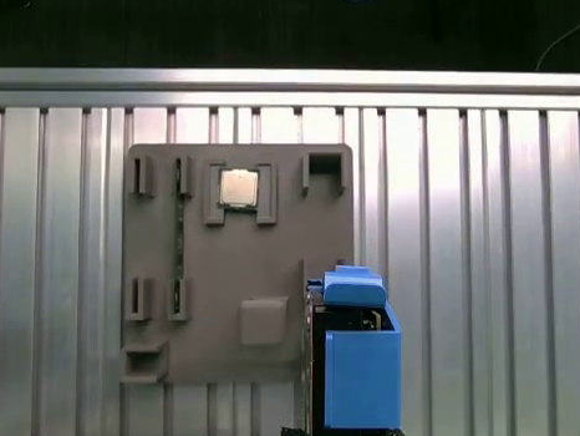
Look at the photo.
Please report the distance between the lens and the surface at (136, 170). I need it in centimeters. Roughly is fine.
44 cm
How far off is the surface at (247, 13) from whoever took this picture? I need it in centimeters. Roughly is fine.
131 cm
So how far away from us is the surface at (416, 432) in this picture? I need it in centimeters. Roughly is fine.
44 cm
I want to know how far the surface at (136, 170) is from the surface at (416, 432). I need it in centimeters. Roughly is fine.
35 cm
